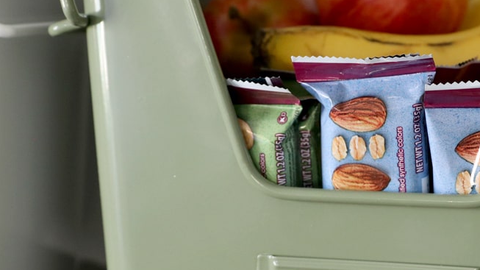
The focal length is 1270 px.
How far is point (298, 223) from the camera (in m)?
0.549
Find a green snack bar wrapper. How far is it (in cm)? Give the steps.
Location: (306, 134)
Endpoints: (291, 73), (314, 187)
Apparent size = √((314 - 291)² + (187 - 73)²) = 116 px
True size ≈ 5.1 cm
Depth = focal length × true size / apparent size = 1270 × 5.1 / 116 = 55.8 cm
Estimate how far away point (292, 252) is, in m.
0.552
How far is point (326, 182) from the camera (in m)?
0.553
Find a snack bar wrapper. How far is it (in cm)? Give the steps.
Location: (370, 121)
Endpoints: (348, 59), (397, 191)
Apparent size = √((397 - 348)² + (191 - 59)²) = 141 px
True size ≈ 6.0 cm
Depth = focal length × true size / apparent size = 1270 × 6.0 / 141 = 54.0 cm
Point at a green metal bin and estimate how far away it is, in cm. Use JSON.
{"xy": [445, 263], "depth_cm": 53.8}
